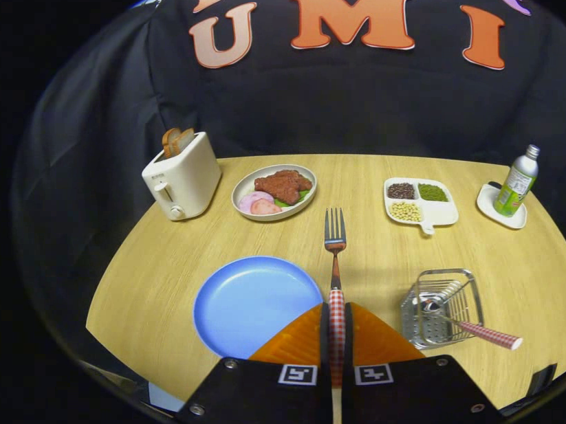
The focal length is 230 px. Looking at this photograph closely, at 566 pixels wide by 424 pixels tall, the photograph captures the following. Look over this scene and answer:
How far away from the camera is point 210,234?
468mm

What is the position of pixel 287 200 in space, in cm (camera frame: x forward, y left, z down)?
(47.3, -0.8, -2.8)

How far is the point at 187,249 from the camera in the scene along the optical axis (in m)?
0.446

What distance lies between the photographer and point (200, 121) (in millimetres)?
809

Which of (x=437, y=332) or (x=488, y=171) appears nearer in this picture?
(x=437, y=332)

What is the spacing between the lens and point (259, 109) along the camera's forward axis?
0.679 meters

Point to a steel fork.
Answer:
(335, 260)

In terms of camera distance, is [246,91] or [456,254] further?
[246,91]

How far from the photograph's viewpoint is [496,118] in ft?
1.264

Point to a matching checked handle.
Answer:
(476,330)

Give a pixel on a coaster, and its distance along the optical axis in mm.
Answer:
(490, 201), 336 mm

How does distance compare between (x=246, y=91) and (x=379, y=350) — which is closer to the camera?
(x=379, y=350)

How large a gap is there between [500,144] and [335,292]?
0.788 m

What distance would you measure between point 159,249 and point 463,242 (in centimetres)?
62.7

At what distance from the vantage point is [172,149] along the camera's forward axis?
1.501 feet

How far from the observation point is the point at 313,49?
462 mm

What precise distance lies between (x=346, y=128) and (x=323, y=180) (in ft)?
0.794

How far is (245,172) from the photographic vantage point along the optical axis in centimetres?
65.5

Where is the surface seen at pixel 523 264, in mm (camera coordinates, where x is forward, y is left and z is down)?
(209, -406, 109)

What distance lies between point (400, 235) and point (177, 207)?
0.471 metres
